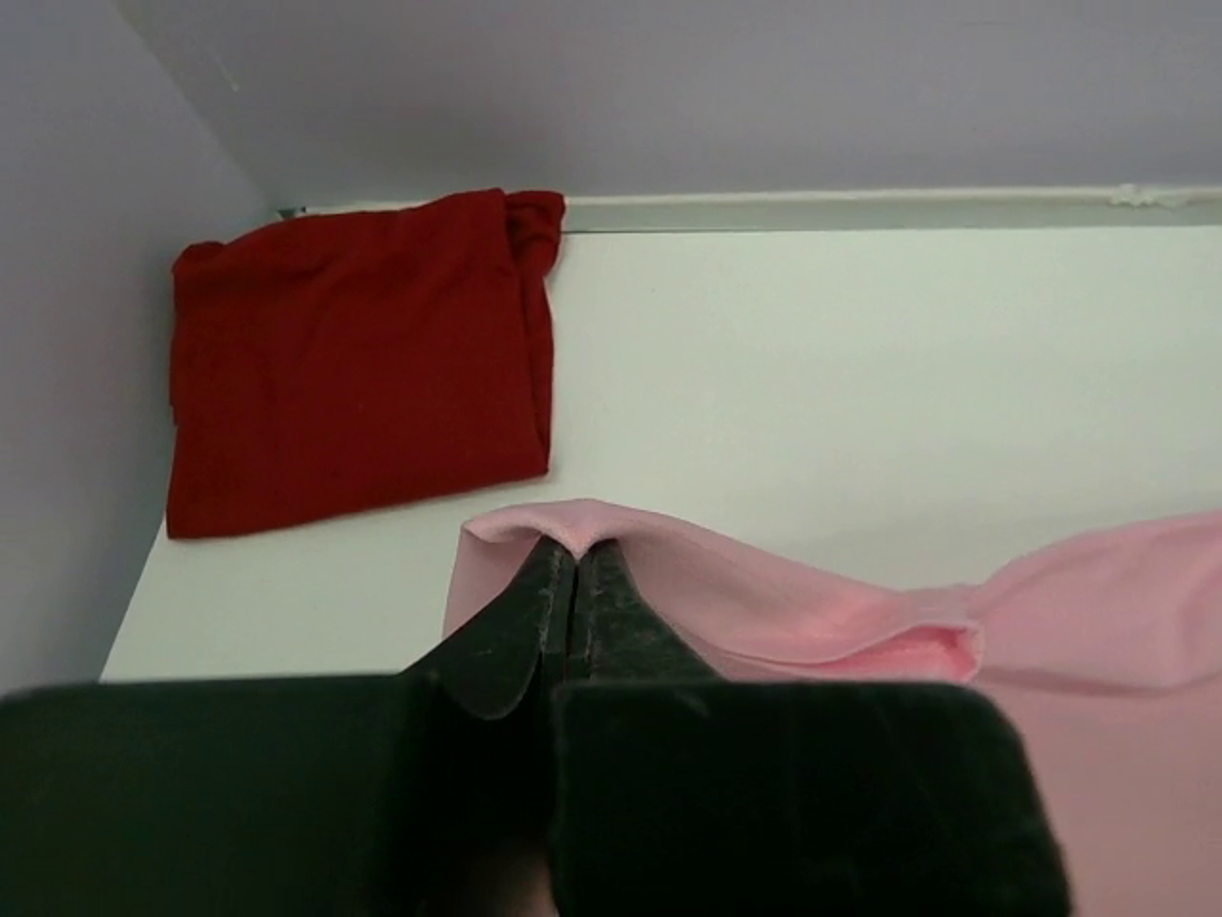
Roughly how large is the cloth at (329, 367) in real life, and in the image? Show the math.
Physical size ≈ 24.9 cm
Opposite edges: (170, 391), (550, 334)
Size in pixels = sqrt((550 - 170)^2 + (391 - 334)^2) = 384 px
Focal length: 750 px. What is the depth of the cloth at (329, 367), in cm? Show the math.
Distance from the camera = focal length * physical size / size in pixels = 750 * 24.9 / 384 = 48.6 cm
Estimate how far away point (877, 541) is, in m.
0.389
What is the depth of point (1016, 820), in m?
0.031
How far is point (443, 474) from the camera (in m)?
0.433
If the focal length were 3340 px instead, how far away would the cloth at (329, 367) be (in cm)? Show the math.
Distance from the camera = focal length * physical size / size in pixels = 3340 * 24.9 / 384 = 216.6 cm
